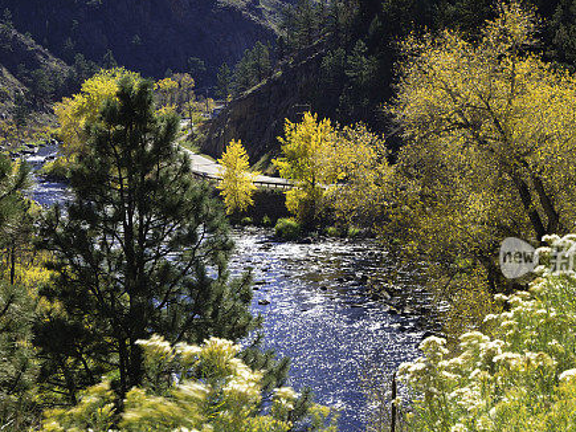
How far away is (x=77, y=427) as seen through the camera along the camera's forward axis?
4100mm

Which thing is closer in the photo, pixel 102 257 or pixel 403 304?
pixel 102 257

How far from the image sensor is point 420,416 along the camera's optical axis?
4.20 meters

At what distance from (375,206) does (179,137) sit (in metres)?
10.00

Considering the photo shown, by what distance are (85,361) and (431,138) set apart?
14327 mm

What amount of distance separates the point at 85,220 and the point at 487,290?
12845mm

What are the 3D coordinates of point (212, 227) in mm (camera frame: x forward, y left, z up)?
(13274, 1849, -291)

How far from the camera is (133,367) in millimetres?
11638

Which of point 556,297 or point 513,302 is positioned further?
point 513,302

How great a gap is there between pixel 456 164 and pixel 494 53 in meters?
4.05

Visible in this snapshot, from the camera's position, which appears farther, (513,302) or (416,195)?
(416,195)

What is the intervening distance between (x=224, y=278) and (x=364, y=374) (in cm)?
1133

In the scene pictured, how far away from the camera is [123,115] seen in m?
12.5

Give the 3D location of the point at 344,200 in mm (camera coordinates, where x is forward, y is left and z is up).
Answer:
(21855, -2212, 559)

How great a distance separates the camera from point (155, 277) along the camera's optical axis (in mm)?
12425

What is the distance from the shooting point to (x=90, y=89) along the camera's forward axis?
53540 millimetres

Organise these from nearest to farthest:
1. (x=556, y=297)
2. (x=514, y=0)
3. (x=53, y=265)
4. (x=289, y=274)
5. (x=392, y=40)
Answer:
(x=556, y=297)
(x=53, y=265)
(x=514, y=0)
(x=289, y=274)
(x=392, y=40)

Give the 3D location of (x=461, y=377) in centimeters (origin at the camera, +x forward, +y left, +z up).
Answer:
(493, -156, -146)

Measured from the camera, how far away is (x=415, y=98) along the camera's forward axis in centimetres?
1984

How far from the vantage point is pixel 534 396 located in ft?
13.2

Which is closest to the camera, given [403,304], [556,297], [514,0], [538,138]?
[556,297]

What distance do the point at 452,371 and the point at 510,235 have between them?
47.3 ft

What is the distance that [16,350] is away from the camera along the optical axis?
621 cm
